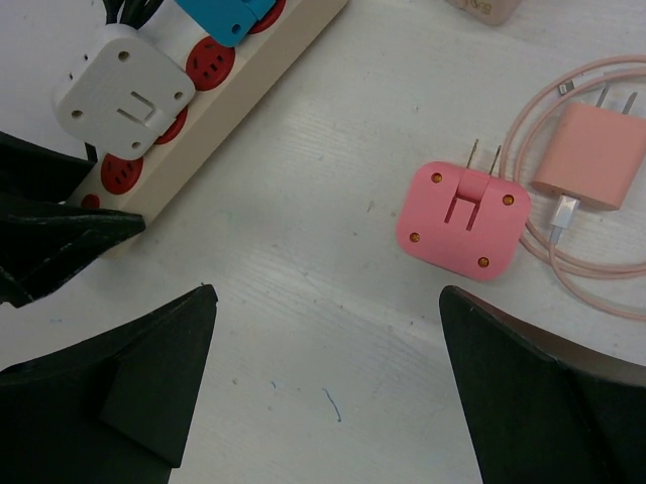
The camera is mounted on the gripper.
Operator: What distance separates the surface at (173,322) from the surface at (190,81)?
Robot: Approximately 16.7 cm
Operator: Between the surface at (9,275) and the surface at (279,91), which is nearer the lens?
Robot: The surface at (9,275)
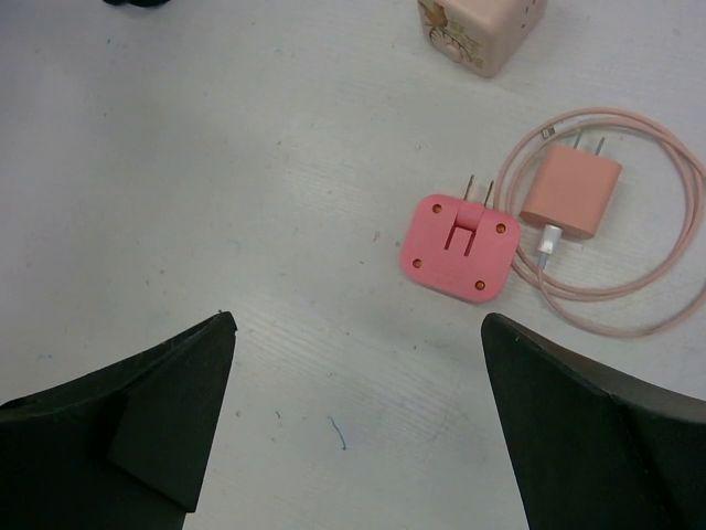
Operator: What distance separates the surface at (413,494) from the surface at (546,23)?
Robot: Approximately 31.3 cm
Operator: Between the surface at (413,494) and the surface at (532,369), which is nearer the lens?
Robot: The surface at (532,369)
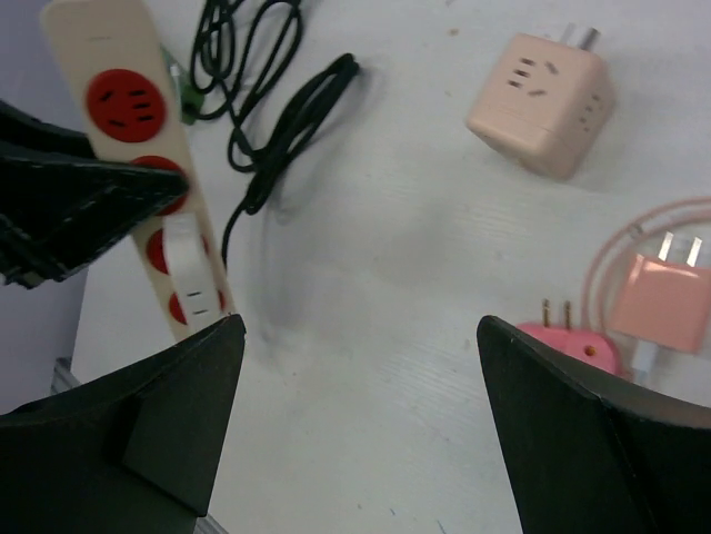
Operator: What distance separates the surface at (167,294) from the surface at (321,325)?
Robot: Approximately 14.1 cm
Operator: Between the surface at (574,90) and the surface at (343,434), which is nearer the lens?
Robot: The surface at (574,90)
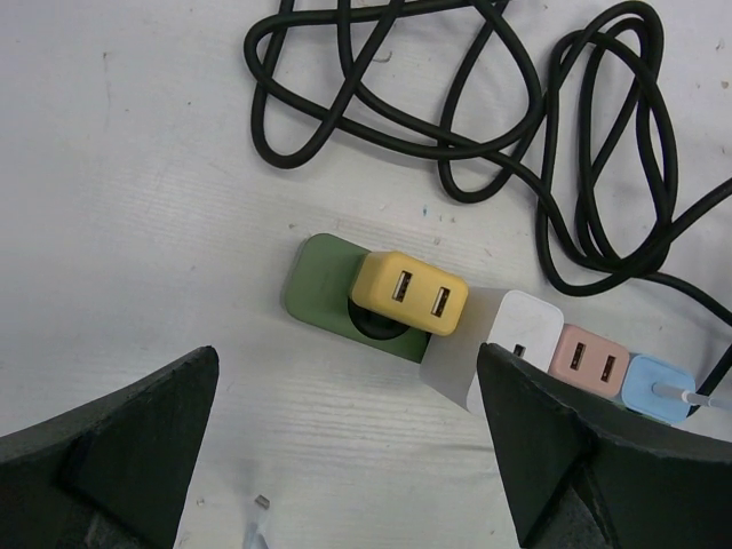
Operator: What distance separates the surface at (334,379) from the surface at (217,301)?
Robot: Approximately 7.6 cm
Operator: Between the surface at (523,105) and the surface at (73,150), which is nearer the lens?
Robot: The surface at (73,150)
